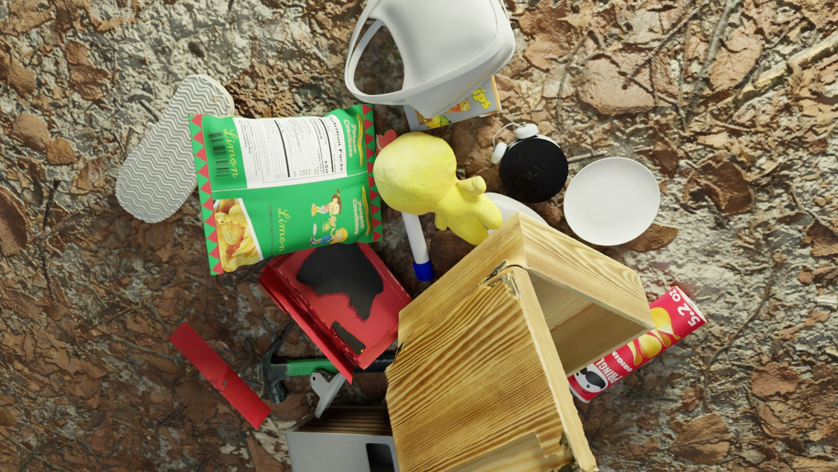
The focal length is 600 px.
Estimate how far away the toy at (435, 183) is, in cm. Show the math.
Edge pixels: (374, 160), (502, 218)
Real size across the view ≈ 19.2 cm
Size in the image = √((502 − 374)² + (218 − 160)²) = 141 px
Depth = focal length × real size / size in the image = 600 × 19.2 / 141 = 81.7 cm
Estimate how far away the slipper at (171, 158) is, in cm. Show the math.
Edge pixels: (224, 86), (131, 215)
Real size across the view ≈ 23.3 cm
Size in the image = √((224 − 131)² + (215 − 86)²) = 159 px
Depth = focal length × real size / size in the image = 600 × 23.3 / 159 = 87.9 cm
